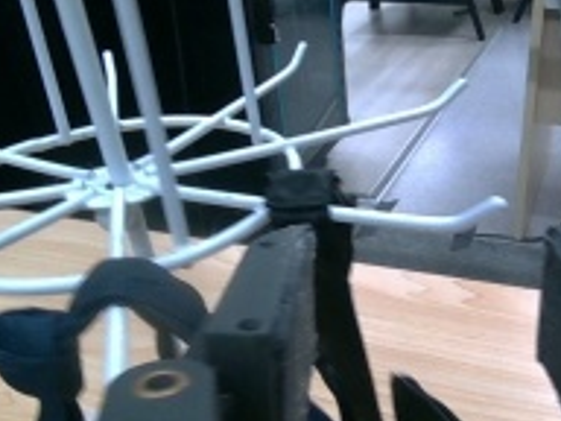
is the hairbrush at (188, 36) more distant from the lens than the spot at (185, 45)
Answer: I don't see any hairbrush in this image.
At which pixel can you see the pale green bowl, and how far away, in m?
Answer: This photo doesn't show any pale green bowl.
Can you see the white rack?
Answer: Yes
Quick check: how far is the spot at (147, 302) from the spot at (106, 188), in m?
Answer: The distance from the spot at (147, 302) to the spot at (106, 188) is 0.065 m.
